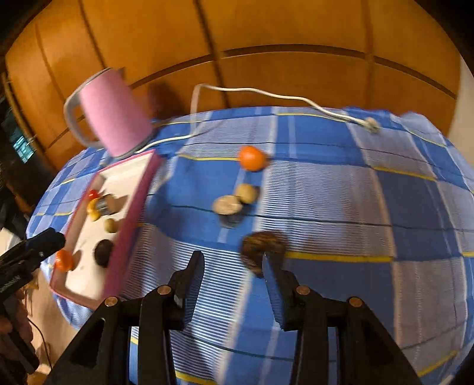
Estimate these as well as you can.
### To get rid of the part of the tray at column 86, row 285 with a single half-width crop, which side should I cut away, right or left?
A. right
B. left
B

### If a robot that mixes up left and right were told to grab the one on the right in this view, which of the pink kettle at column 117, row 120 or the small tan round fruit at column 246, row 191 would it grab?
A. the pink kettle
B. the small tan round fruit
A

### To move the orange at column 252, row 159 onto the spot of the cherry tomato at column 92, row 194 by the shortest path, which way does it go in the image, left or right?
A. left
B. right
A

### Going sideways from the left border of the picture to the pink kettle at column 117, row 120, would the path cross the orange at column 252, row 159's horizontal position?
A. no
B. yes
A

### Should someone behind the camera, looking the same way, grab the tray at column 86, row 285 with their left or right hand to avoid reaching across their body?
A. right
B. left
B

